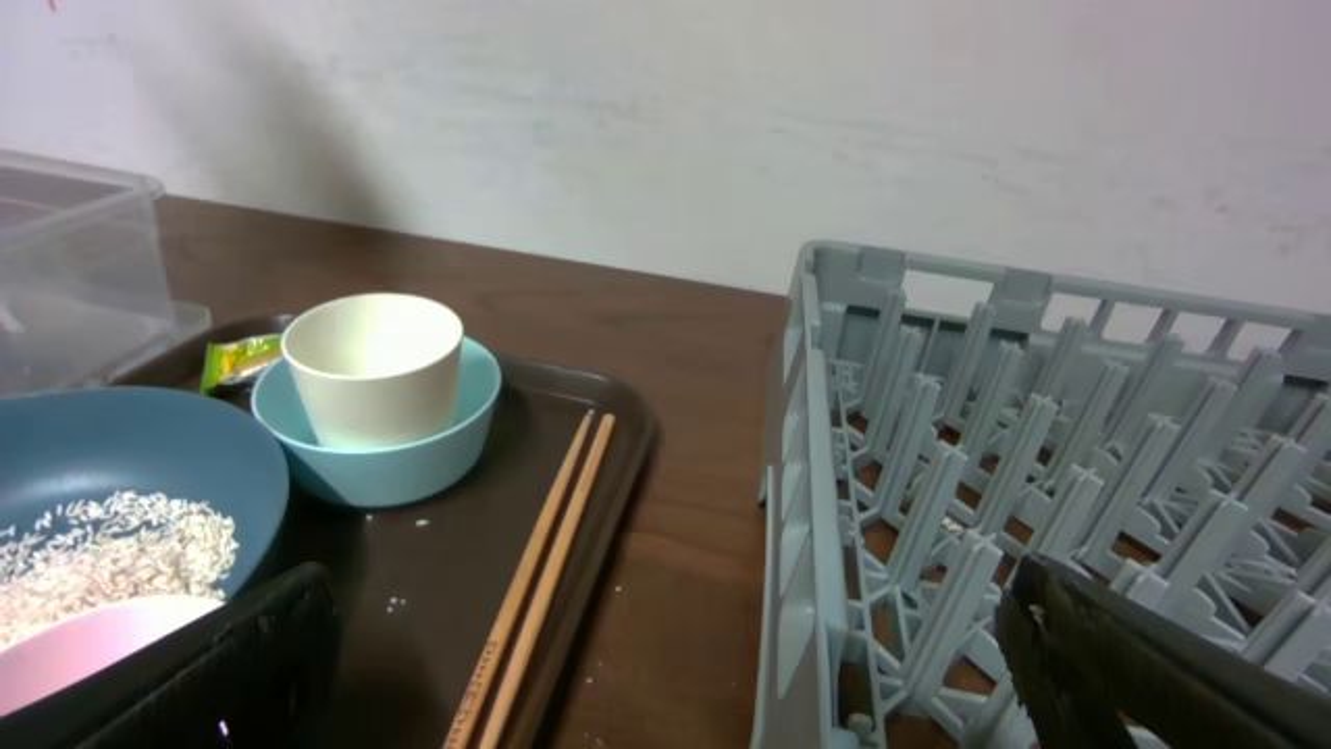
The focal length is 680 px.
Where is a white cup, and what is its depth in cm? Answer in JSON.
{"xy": [371, 346], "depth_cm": 32.9}
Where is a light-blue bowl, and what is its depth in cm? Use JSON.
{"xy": [377, 477], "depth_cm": 30.2}
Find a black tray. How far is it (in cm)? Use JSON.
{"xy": [441, 562], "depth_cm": 30.6}
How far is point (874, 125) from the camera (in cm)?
53.6
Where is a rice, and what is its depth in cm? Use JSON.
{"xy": [113, 550], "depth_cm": 28.5}
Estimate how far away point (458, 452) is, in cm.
32.2
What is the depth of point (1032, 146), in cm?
52.3
